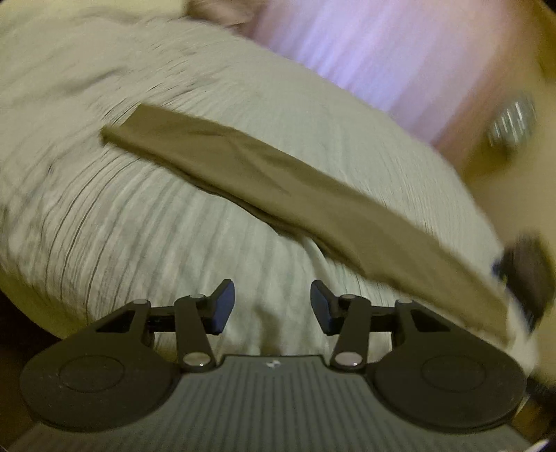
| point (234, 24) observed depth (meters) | 1.27 |
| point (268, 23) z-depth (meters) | 1.46 |
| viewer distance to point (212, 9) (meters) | 1.08 |
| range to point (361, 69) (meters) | 1.65 |
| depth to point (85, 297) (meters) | 0.17 |
